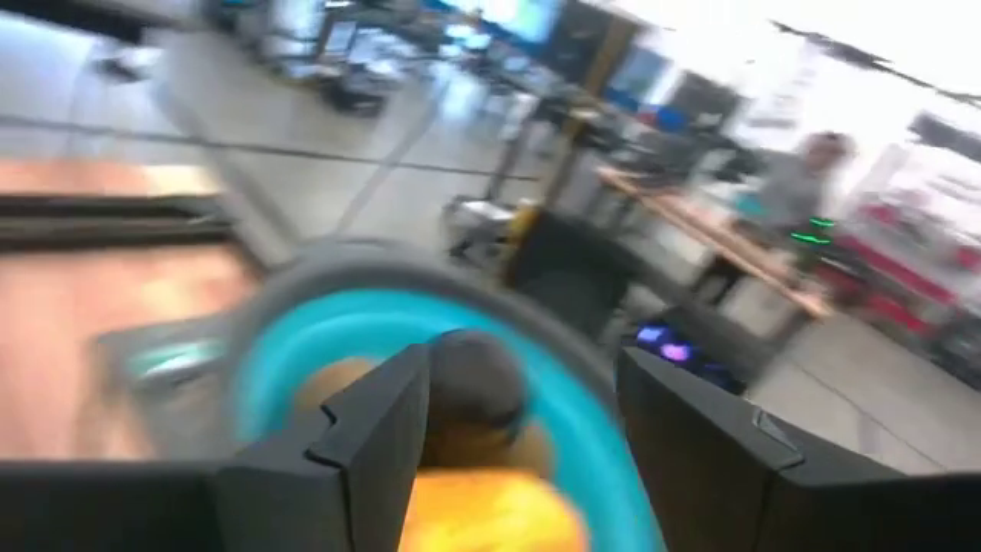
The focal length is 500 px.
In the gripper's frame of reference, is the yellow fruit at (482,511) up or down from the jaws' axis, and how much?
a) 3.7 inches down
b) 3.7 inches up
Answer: a)
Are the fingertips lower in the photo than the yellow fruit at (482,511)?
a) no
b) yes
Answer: a)
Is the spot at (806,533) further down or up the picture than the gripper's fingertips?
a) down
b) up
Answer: a)
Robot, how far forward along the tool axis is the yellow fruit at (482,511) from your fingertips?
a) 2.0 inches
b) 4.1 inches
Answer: a)
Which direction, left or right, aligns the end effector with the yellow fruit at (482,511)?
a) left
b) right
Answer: a)
